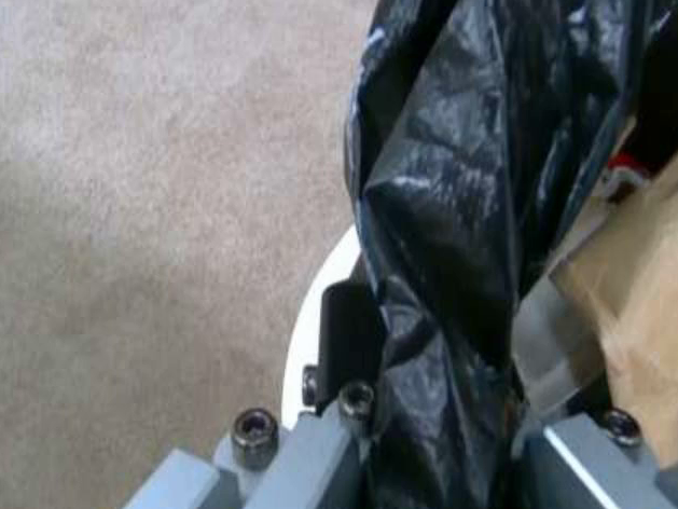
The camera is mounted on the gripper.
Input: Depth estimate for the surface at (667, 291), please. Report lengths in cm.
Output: Its depth is about 12.4 centimetres.
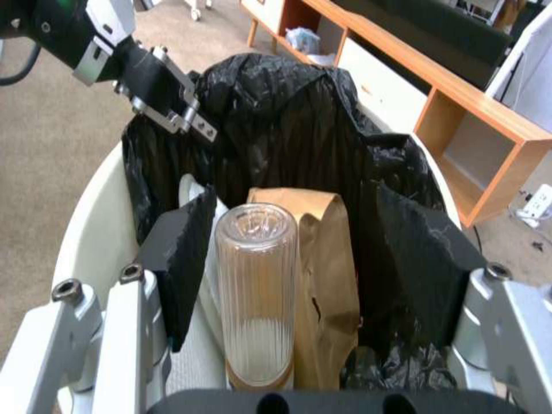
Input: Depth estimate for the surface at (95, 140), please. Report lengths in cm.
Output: Its depth is about 86.4 centimetres.
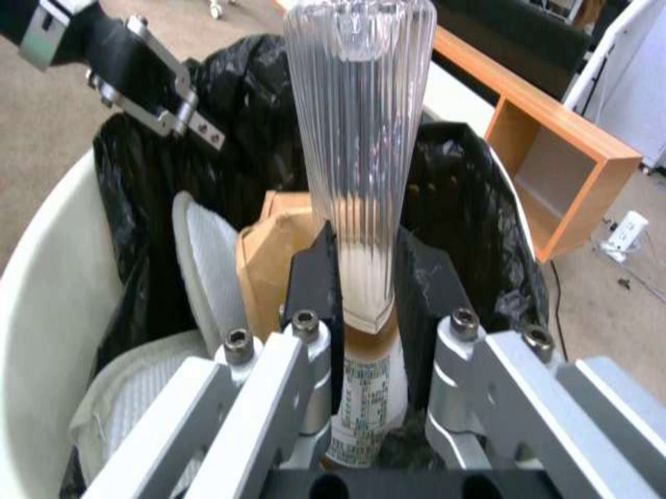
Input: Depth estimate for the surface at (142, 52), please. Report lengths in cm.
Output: Its depth is about 18.4 centimetres.
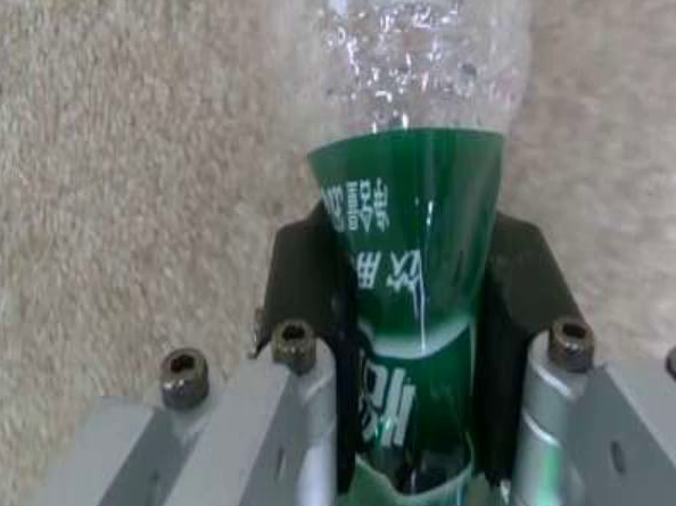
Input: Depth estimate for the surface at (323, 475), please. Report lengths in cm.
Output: Its depth is about 9.2 centimetres.
